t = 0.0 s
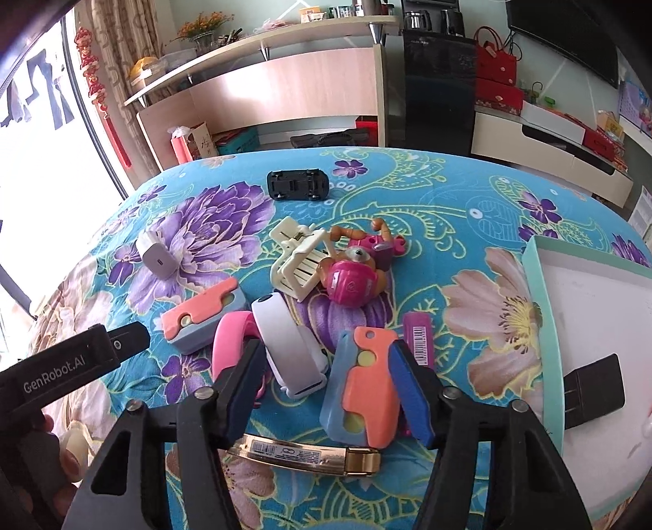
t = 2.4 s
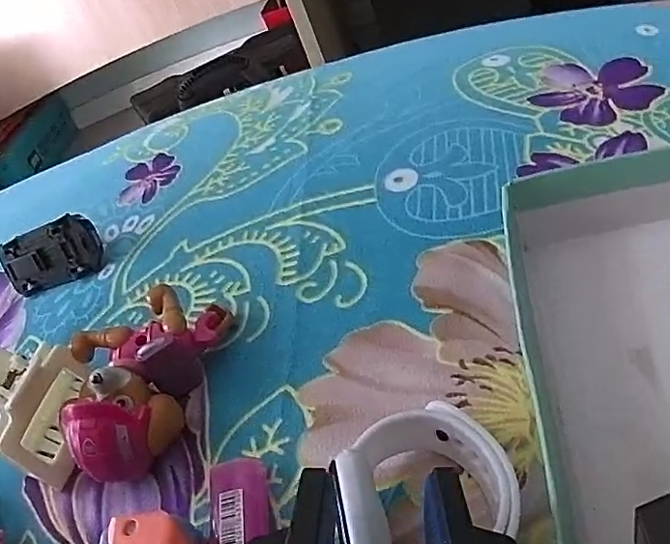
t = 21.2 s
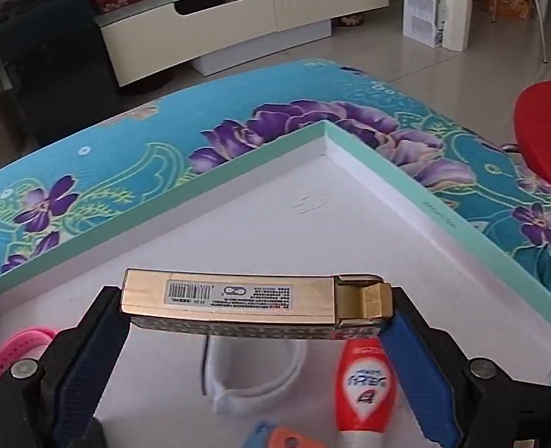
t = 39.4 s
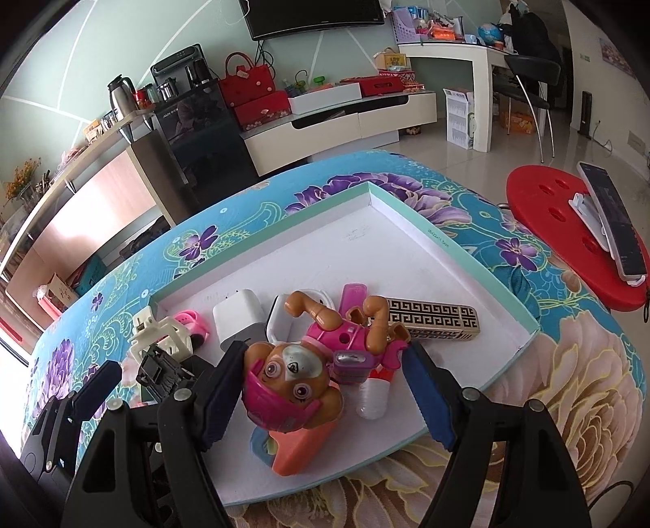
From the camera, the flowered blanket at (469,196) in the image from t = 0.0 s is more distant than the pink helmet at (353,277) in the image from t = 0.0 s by 7.9 cm.
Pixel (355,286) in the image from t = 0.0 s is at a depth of 15.4 cm.
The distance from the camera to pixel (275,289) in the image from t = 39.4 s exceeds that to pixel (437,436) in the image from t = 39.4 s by 16.8 cm.
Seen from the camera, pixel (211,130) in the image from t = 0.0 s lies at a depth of 133.3 cm.
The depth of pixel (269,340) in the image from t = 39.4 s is 16.1 cm.
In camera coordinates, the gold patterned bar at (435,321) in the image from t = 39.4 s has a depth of 14.6 cm.
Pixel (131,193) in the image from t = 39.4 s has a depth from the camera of 104.0 cm.
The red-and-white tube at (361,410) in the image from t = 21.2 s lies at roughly 14.5 cm from the camera.
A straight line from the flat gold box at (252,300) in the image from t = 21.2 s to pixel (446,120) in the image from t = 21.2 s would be 29.7 cm long.
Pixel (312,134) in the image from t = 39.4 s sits 117.0 cm from the camera.
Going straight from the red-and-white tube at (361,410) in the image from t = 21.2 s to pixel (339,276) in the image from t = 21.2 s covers 7.6 cm.
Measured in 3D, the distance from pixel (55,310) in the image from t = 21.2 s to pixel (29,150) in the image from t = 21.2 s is 122.5 cm.
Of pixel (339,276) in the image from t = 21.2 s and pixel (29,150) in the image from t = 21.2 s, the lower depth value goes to pixel (339,276) in the image from t = 21.2 s.
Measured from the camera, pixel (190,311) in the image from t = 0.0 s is 16.5 cm away.
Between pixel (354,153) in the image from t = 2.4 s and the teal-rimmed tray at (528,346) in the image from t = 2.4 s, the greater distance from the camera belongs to pixel (354,153) in the image from t = 2.4 s.
